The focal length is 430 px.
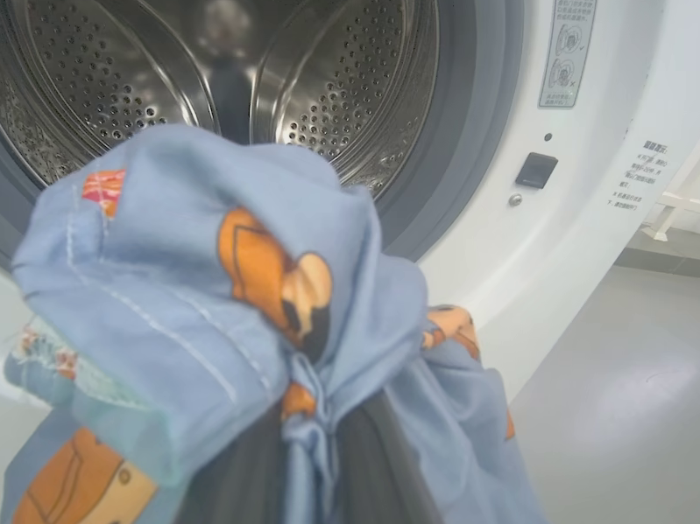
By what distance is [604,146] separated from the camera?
0.260 m

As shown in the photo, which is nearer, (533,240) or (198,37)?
(533,240)

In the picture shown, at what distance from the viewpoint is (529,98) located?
0.795 feet

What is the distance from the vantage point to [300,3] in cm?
43.0

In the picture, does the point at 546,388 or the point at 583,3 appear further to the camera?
the point at 546,388

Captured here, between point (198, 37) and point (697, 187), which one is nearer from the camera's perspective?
point (198, 37)

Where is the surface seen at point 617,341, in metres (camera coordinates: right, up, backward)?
(0.600, -0.179, -0.996)

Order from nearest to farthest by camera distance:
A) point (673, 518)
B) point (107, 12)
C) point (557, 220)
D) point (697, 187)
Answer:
point (557, 220)
point (107, 12)
point (673, 518)
point (697, 187)

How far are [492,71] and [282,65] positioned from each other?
1.037ft

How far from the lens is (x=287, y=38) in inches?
17.87

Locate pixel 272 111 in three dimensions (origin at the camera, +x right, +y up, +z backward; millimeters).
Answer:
(-92, 181, -498)

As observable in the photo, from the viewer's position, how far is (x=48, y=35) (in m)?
0.385

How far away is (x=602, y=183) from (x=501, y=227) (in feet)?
0.213

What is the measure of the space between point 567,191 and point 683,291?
1.317m

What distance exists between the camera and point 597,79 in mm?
242

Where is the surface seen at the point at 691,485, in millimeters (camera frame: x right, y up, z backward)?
(542, -356, -704)

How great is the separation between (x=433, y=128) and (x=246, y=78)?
0.294 metres

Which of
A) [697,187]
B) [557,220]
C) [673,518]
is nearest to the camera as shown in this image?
[557,220]

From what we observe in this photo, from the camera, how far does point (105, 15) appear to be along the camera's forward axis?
15.51 inches

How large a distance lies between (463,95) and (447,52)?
0.027 m

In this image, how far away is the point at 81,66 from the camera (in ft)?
1.340

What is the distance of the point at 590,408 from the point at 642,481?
0.135 metres

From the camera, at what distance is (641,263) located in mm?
1329
